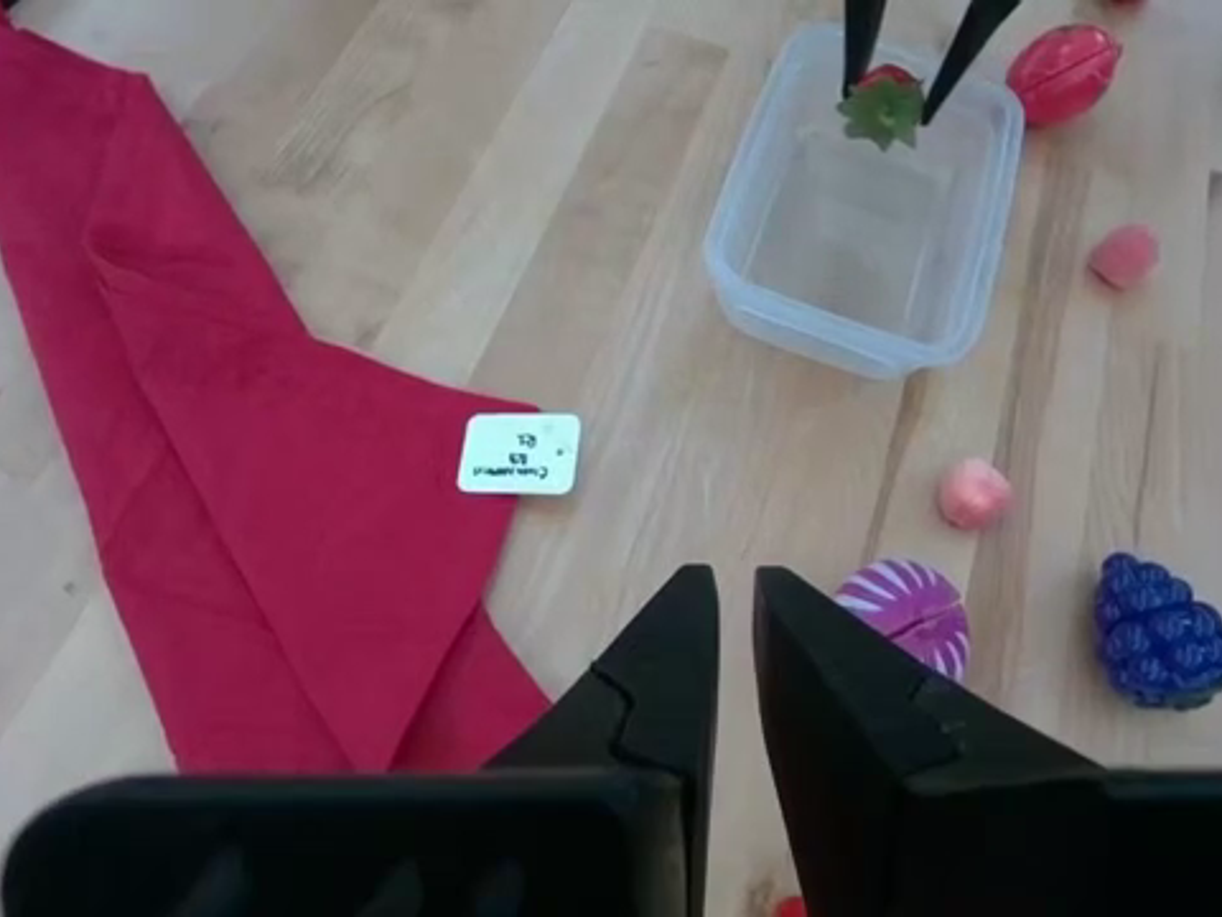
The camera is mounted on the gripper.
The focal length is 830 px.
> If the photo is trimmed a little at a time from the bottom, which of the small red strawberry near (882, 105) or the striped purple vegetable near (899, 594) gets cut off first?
The striped purple vegetable
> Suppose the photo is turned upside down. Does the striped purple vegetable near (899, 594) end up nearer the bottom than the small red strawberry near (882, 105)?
No
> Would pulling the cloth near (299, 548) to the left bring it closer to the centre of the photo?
No
